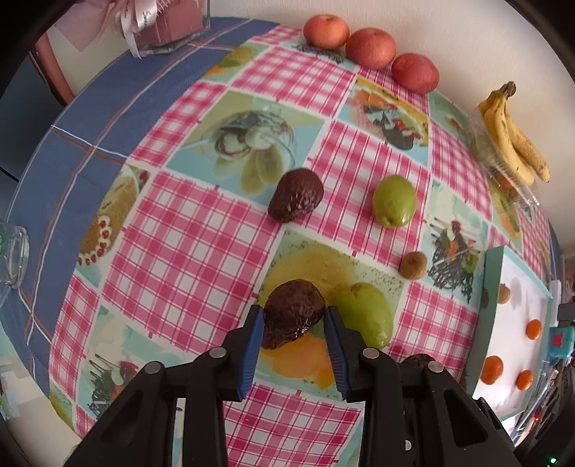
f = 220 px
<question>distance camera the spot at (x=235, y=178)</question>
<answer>Somewhere near 16.9 cm.</answer>
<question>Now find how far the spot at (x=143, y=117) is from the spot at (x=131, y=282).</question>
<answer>Just about 18.0 cm.</answer>
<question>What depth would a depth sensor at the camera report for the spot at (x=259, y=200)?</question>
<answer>It's about 16.8 cm away.</answer>
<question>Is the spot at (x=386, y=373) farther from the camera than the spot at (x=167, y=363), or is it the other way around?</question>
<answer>The spot at (x=167, y=363) is farther.</answer>
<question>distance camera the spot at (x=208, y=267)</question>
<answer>Approximately 15.4 cm.</answer>
